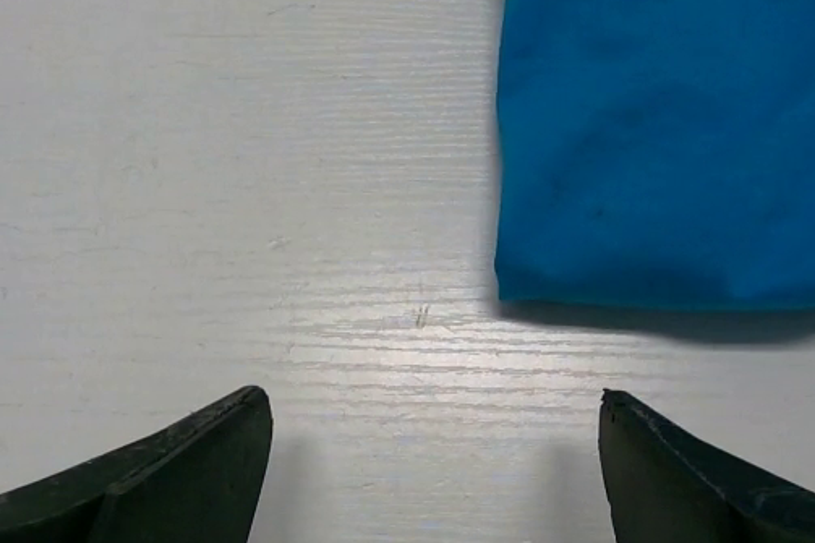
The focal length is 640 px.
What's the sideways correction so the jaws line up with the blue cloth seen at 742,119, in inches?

right 3.4 inches

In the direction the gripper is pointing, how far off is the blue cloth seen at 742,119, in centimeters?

approx. 7.9 centimeters

